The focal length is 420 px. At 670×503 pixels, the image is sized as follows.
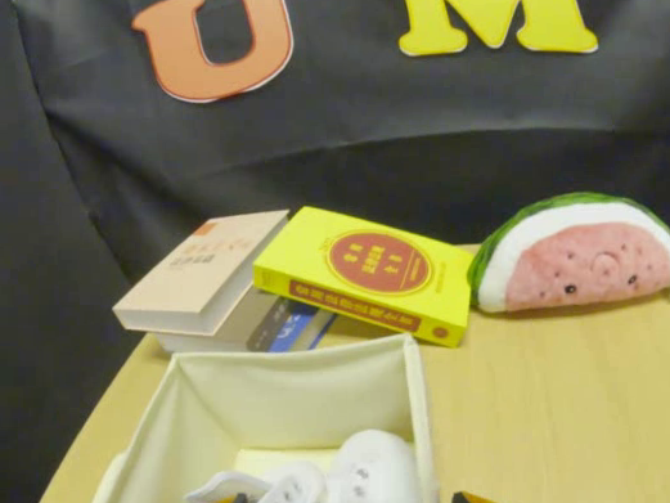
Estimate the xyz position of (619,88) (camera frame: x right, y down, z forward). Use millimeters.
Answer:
(497, -377, 565)

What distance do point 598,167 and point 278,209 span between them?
2.054 ft

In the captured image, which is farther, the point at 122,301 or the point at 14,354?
the point at 14,354

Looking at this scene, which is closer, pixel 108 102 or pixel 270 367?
pixel 270 367

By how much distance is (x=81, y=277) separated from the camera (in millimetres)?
846

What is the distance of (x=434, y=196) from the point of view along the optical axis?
0.747 m

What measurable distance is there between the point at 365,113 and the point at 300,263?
368 mm

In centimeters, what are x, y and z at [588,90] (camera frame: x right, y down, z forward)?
(43.6, -35.9, 58.8)

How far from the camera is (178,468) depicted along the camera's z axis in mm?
259

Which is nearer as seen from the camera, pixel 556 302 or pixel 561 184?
pixel 556 302

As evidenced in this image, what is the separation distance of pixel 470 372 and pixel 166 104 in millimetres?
778

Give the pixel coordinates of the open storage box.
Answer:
[413,393]

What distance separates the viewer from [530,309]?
1.640ft

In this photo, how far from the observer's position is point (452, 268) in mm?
542

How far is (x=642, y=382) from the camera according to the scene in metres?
0.337

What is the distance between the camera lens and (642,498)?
0.216 m

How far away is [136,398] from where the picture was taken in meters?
0.498

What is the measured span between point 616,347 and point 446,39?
61.1 cm
